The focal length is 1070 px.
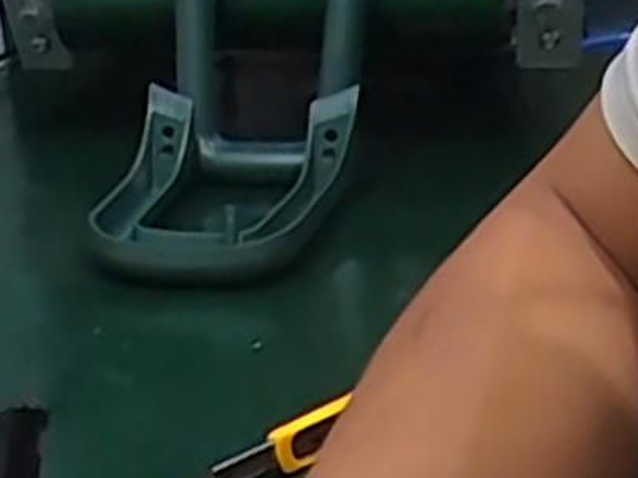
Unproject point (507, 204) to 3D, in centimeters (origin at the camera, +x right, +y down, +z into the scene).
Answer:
(6.4, -1.2, 36.7)

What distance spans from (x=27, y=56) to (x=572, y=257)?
0.53 metres

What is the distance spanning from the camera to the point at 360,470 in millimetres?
268

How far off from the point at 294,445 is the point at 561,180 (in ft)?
0.42

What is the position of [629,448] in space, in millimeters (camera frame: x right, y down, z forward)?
(93, 63, 324)

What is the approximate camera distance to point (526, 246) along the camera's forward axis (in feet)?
1.10

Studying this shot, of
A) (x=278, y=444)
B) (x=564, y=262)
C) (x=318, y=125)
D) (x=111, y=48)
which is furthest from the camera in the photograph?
(x=111, y=48)

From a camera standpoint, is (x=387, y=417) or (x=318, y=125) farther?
(x=318, y=125)

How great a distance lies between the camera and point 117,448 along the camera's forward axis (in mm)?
377

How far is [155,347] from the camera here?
465 millimetres

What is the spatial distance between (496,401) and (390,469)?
41 millimetres

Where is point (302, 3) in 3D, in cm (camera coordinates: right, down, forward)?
(-1.1, -15.0, 68.3)

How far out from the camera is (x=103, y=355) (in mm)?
451

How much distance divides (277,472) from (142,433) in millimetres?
59

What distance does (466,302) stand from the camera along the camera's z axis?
324 millimetres

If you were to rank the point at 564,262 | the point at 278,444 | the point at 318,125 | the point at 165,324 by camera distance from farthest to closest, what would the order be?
the point at 318,125 → the point at 165,324 → the point at 278,444 → the point at 564,262

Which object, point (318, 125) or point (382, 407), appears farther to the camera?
point (318, 125)

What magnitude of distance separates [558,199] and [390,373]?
0.297 feet

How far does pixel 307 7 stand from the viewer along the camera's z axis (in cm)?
68.9

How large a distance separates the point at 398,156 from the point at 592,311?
1.849 ft

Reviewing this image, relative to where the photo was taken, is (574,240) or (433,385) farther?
(574,240)

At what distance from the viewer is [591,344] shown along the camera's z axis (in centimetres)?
31.8

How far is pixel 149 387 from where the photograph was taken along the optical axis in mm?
426
